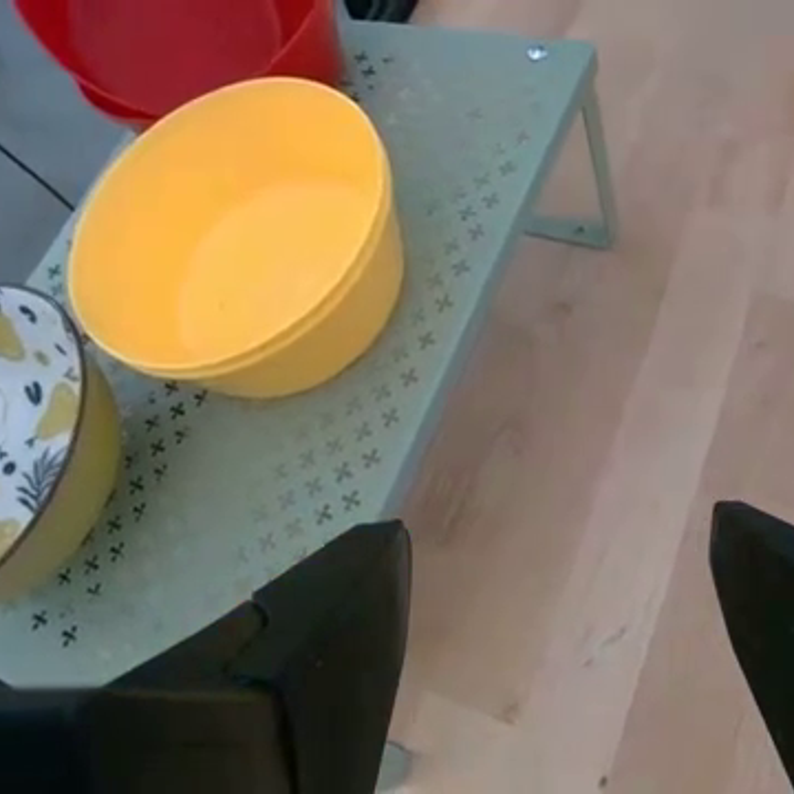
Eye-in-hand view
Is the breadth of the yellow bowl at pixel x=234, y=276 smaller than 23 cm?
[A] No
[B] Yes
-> B
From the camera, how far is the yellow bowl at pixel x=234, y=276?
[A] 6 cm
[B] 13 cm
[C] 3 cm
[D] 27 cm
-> D
